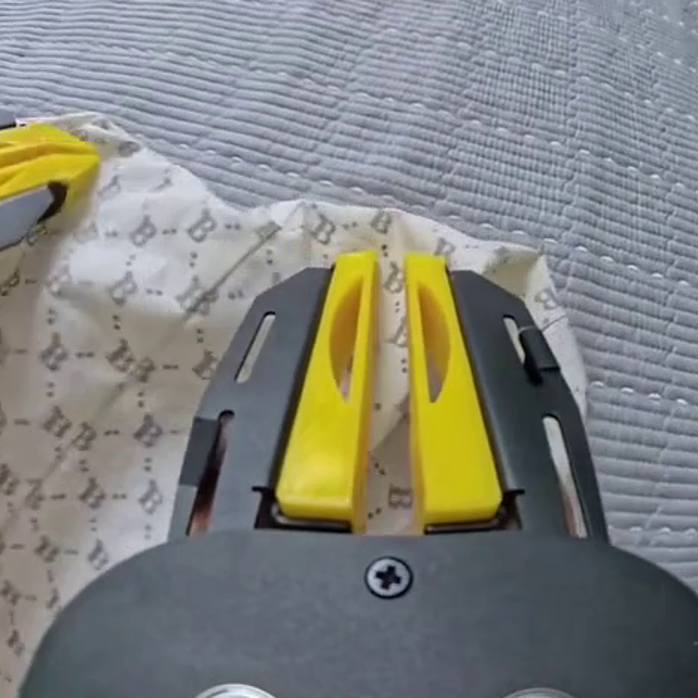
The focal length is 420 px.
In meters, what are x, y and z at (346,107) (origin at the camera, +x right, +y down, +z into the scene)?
(-0.004, -0.135, 0.211)

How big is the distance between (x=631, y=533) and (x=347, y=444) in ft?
0.598

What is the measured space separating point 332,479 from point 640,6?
42.6 cm

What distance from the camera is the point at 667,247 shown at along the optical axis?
0.189 meters

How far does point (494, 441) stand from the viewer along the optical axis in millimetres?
71

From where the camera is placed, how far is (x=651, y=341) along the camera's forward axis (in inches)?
7.17

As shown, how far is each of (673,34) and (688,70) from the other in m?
0.047

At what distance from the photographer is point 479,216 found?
0.197m

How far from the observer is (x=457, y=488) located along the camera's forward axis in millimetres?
66

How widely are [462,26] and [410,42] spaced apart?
0.044m

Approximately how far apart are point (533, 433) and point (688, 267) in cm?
20.6

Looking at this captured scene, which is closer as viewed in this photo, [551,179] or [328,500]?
[328,500]

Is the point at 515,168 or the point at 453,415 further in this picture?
the point at 515,168

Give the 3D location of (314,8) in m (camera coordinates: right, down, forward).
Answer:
(-0.031, -0.231, 0.226)

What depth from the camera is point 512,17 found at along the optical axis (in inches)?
8.69

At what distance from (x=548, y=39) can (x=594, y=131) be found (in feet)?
0.286

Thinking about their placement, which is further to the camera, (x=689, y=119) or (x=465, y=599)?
(x=689, y=119)

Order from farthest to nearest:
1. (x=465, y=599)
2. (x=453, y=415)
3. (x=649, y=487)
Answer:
(x=649, y=487)
(x=453, y=415)
(x=465, y=599)

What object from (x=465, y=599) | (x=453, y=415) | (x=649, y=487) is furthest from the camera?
(x=649, y=487)

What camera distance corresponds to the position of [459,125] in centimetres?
20.7

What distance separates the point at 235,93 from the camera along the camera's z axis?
8.48 inches

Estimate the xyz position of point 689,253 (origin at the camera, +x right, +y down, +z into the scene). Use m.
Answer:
(0.197, -0.046, 0.188)

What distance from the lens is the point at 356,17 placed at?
0.224m
